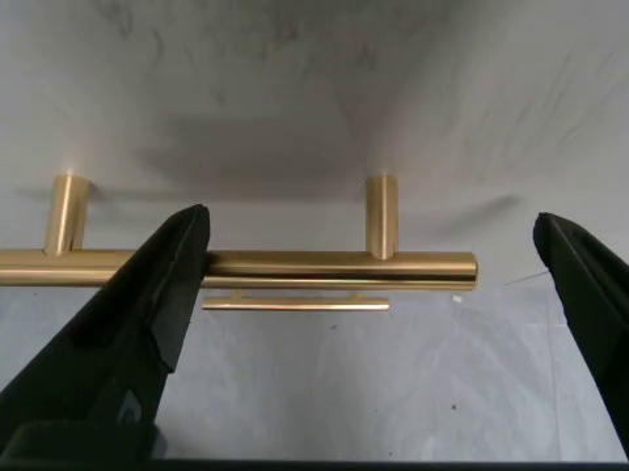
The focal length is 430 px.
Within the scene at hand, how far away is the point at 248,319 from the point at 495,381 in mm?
307

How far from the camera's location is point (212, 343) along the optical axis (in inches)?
20.93

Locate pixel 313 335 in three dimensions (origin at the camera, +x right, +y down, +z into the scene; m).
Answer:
(0.000, 0.122, 0.523)

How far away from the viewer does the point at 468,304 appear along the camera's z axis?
513mm

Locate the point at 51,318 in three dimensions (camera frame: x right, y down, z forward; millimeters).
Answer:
(-326, 104, 555)

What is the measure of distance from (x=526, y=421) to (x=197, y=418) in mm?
386

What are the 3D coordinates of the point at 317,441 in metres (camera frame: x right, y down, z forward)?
(0.004, 0.242, 0.502)

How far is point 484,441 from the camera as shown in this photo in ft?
1.585

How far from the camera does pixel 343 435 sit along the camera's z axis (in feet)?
1.639

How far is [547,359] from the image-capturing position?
0.497 metres

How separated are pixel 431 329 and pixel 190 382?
29.6cm

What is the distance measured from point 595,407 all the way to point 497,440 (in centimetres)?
12.5

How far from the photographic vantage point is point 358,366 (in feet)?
1.680

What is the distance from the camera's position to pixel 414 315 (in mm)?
517

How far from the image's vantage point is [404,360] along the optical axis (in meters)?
0.509

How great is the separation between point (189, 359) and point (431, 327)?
0.970 ft

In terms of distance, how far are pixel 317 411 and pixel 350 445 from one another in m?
0.054

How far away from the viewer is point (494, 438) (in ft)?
1.585
